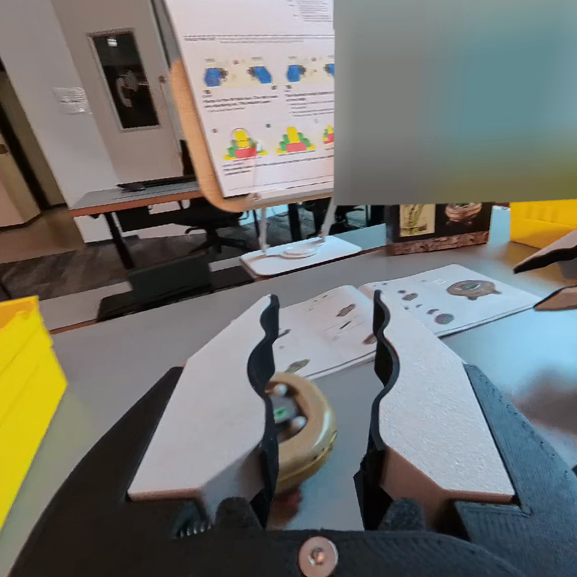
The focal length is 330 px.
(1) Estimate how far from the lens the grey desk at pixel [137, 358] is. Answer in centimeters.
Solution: Looks like 42 centimeters.
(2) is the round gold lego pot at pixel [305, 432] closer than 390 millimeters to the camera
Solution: yep
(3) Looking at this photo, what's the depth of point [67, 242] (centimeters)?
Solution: About 471 centimeters.
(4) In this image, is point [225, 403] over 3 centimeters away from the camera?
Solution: yep
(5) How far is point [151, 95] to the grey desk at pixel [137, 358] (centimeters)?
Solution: I get 429 centimeters.
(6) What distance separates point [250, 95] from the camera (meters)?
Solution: 0.58 meters or so.
